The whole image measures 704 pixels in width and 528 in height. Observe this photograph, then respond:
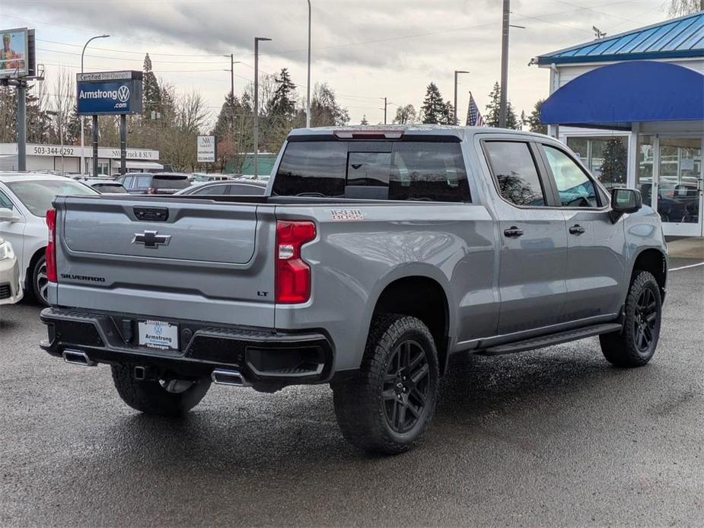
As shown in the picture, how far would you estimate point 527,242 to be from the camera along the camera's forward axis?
6.13 m

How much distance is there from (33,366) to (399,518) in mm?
4464

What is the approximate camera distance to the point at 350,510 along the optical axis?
14.3ft

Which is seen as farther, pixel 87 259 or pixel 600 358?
pixel 600 358

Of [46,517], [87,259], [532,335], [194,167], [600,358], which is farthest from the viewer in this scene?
[194,167]

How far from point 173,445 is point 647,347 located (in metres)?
4.47

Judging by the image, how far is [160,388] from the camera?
5871mm

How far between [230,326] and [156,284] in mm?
537

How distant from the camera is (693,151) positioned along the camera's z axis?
70.1ft

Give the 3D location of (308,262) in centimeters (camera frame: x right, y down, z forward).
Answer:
(-22, -1, 444)

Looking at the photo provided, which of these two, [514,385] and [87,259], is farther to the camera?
[514,385]

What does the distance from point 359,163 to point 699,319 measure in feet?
18.8

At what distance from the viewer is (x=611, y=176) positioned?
73.9 feet

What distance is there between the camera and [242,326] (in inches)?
178

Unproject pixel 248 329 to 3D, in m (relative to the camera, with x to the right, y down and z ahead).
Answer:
(-0.53, 0.33, 4.50)

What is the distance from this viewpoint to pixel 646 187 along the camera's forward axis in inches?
868

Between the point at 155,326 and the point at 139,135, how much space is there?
77.1 m

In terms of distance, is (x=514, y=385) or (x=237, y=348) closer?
(x=237, y=348)

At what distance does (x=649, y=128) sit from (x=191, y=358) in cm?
1935

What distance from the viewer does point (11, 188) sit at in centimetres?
1127

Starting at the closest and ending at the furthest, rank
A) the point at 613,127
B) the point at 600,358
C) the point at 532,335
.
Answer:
1. the point at 532,335
2. the point at 600,358
3. the point at 613,127

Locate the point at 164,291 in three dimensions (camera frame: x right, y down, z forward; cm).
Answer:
(-102, 15, 475)

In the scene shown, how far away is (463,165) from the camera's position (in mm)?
5898
